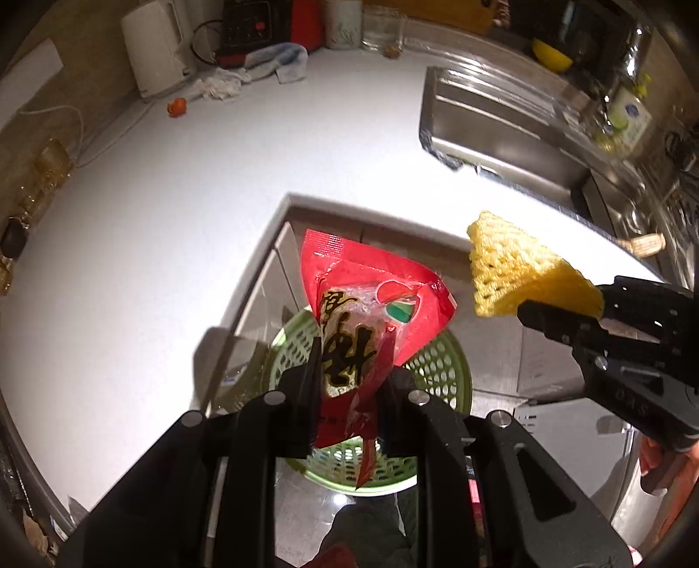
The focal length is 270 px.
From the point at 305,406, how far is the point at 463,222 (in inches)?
8.21

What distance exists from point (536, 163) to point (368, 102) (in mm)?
502

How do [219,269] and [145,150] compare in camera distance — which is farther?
[145,150]

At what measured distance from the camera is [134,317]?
172 mm

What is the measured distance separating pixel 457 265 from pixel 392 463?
28.8 centimetres

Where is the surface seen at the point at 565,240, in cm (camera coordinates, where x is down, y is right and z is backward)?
(-4.9, 24.4, -22.1)

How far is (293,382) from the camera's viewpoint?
8.7cm

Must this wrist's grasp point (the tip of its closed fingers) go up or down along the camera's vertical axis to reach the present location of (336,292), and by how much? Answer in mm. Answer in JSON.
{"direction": "up", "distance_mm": 31}

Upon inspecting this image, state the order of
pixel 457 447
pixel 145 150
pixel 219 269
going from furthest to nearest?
pixel 145 150
pixel 219 269
pixel 457 447

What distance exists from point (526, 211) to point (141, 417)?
399 millimetres

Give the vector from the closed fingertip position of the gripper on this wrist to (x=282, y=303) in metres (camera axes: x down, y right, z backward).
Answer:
(-0.011, -0.080, -0.211)

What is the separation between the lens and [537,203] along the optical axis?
0.786 ft

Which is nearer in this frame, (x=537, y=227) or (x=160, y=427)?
(x=160, y=427)

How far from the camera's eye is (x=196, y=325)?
0.568 ft

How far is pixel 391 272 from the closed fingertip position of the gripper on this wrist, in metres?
0.046

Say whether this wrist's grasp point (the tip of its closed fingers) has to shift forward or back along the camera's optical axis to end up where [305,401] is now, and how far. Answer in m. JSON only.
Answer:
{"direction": "back", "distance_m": 0.054}

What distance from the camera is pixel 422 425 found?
0.067m

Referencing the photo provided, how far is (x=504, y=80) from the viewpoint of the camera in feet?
1.429

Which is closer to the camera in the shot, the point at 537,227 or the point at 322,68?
the point at 537,227

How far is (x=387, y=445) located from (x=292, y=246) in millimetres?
277

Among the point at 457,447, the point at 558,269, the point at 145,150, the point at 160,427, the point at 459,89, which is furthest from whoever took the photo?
the point at 459,89

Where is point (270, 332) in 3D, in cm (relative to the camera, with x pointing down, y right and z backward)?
(5.9, -9.3, -32.3)

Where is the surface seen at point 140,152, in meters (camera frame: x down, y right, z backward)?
(-0.197, -0.306, -0.276)

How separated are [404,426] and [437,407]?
1.2 centimetres

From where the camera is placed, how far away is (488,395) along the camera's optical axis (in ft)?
3.054

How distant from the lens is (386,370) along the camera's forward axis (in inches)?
3.74

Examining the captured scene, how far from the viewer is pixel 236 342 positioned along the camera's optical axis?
0.747 feet
